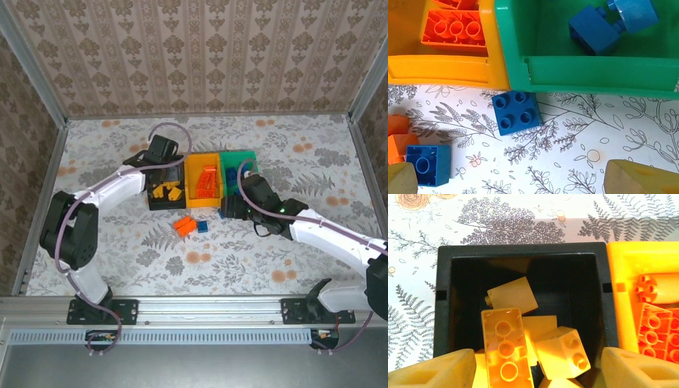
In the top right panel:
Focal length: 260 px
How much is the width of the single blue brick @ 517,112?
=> 3.3 centimeters
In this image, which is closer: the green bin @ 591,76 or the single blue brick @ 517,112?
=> the green bin
